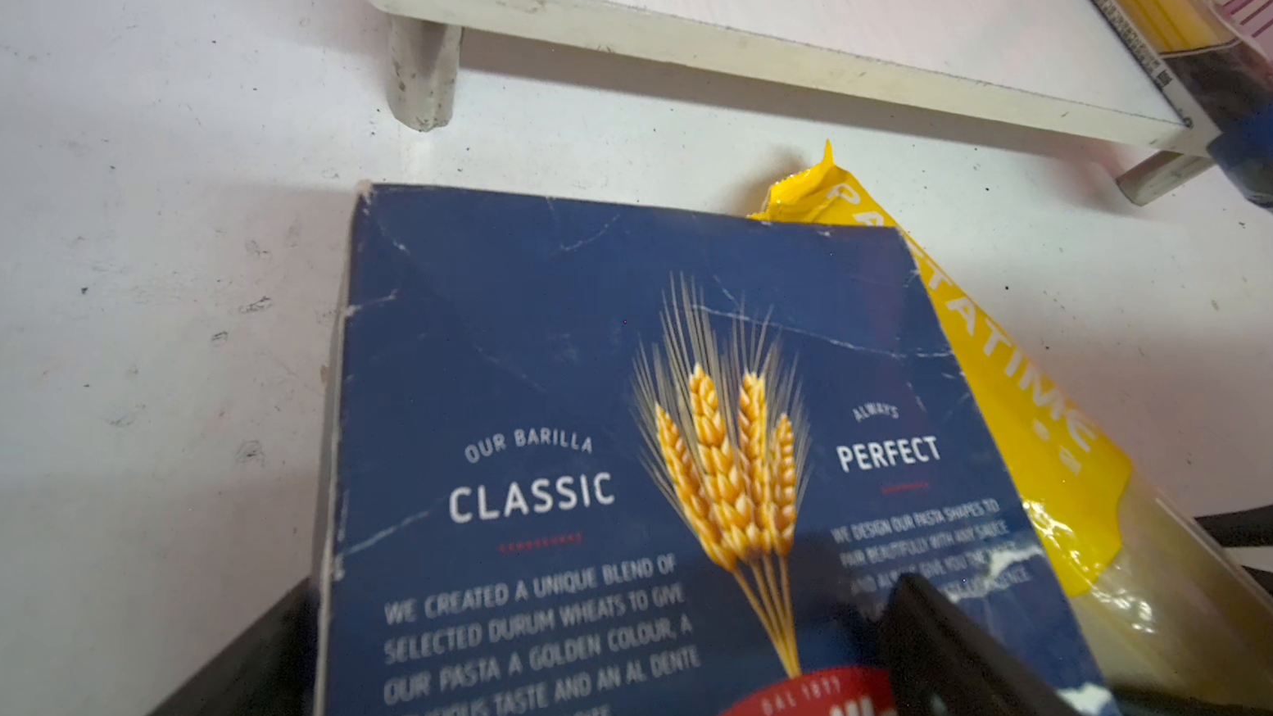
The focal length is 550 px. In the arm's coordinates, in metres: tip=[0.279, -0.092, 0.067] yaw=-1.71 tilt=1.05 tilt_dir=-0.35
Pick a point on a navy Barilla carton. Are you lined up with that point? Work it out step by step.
Navy Barilla carton: pixel (663, 439)
Where the gripper would land, going straight down: (601, 616)
Offset right in the image: about 0.008 m
Offset up in the image: about 0.027 m
Image right, in the arm's axes = (cos(yaw), sin(yaw)) = (cos(-1.71), sin(-1.71)) = (-0.139, -0.990)
Image up, in the arm's axes = (-sin(yaw), cos(yaw)) = (0.990, -0.139)
Move = offset right * image right + offset up * image up = 0.008 * (-0.139, -0.990) + 0.027 * (0.990, -0.139) = (0.026, -0.012) m
New position = tip + move = (0.279, -0.092) + (0.026, -0.012) = (0.305, -0.104) m
Length of the move = sqrt(0.026^2 + (-0.012)^2) = 0.029 m
Lined up (within 0.02 m)? 0.029 >= 0.02, so no
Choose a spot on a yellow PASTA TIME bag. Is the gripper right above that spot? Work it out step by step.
Yellow PASTA TIME bag: pixel (1067, 463)
Where the gripper would land, going straight down: (601, 616)
Offset right in the image: about 0.154 m
Offset up in the image: about 0.041 m
Image right, in the arm's axes = (cos(yaw), sin(yaw)) = (cos(-1.71), sin(-1.71)) = (-0.139, -0.990)
Image up, in the arm's axes = (-sin(yaw), cos(yaw)) = (0.990, -0.139)
Move = offset right * image right + offset up * image up = 0.154 * (-0.139, -0.990) + 0.041 * (0.990, -0.139) = (0.019, -0.158) m
New position = tip + move = (0.279, -0.092) + (0.019, -0.158) = (0.298, -0.250) m
Length of the move = sqrt(0.019^2 + (-0.158)^2) = 0.159 m
Lined up (within 0.02 m)? 0.159 >= 0.02, so no
